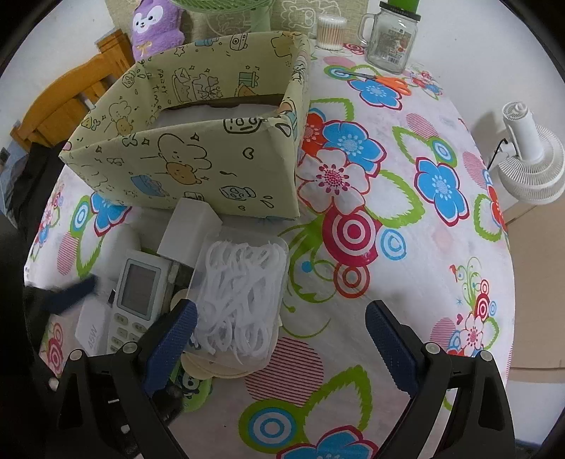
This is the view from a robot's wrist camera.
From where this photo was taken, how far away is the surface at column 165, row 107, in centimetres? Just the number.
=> 21.1
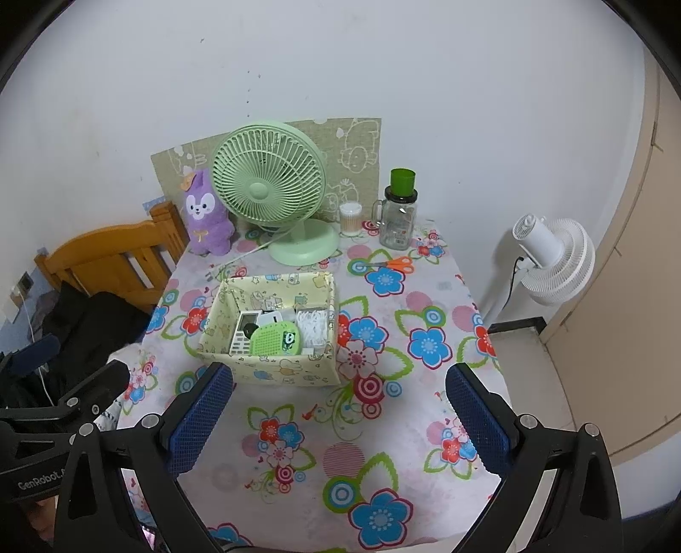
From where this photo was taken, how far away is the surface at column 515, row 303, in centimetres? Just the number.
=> 108.6
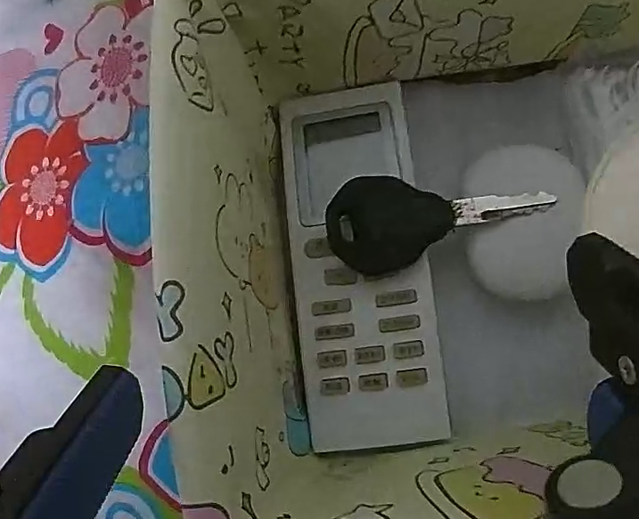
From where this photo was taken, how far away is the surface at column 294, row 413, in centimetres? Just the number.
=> 15.5
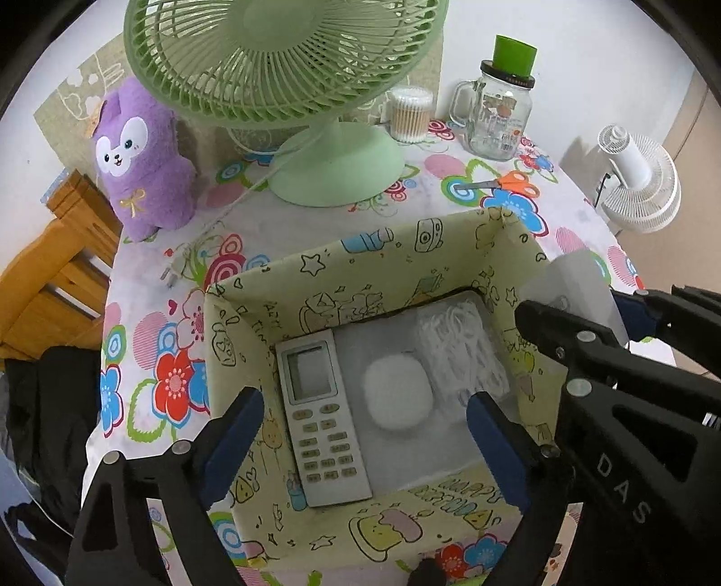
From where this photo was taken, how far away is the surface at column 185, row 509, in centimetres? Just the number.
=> 4.5
